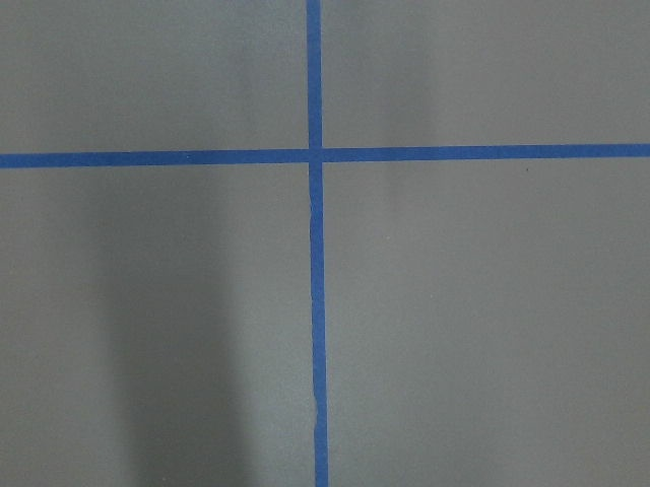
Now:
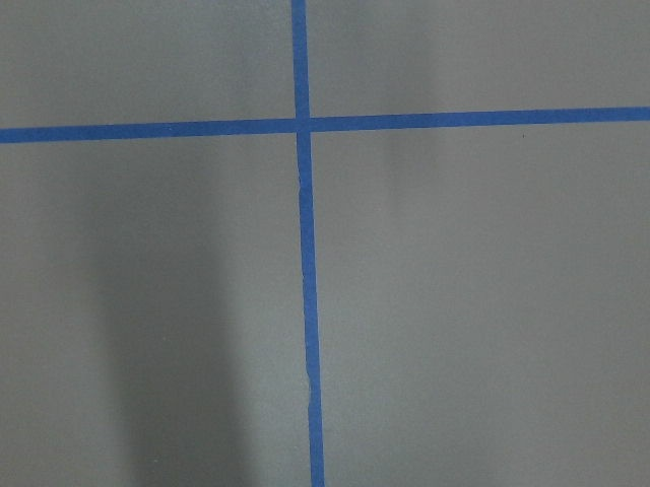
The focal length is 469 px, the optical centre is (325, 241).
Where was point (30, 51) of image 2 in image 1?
[55, 79]
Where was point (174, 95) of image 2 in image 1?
[192, 125]
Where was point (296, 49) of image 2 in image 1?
[310, 82]
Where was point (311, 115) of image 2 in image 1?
[323, 146]
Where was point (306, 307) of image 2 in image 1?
[314, 331]
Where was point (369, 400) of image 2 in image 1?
[373, 423]
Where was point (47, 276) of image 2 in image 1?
[64, 296]
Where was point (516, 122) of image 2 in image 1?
[520, 156]
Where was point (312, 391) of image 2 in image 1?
[318, 413]
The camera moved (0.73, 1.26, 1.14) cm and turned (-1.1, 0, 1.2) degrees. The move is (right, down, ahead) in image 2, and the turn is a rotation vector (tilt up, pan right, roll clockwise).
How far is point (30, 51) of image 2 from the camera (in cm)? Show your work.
Match in image 1: (55, 79)
Lens distortion: small
With the camera's turn undone = (55, 79) rotated by (1.1, 0, -1.2) degrees = (50, 75)
Shift in y = 75 - 51 = 24 px
Pixels from centre = 75 - 241 = -166 px
Depth = (focal length · move down - pixels from centre · move ahead) / shift = (469 · 1.26 - (-166) · 1.14) / 24 = (590.94 - (-189.24)) / 24 = 780.18 / 24 = 32.5 cm
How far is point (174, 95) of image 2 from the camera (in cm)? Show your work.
Match in image 1: (192, 125)
Lens distortion: small
With the camera's turn undone = (192, 125) rotated by (1.1, 0, -1.2) degrees = (189, 118)
Shift in y = 118 - 95 = 23 px
Pixels from centre = 118 - 241 = -123 px
Depth = (focal length · move down - pixels from centre · move ahead) / shift = (469 · 1.26 - (-123) · 1.14) / 23 = (590.94 - (-140.22)) / 23 = 731.16 / 23 = 31.8 cm
